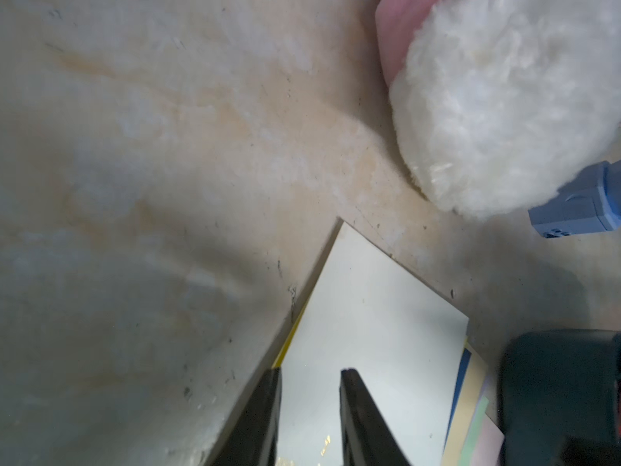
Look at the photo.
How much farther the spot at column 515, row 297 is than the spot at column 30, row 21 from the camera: 13.8 cm.
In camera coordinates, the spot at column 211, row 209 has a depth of 11.9 cm.
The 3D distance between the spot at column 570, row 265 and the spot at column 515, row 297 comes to 14.0 cm.
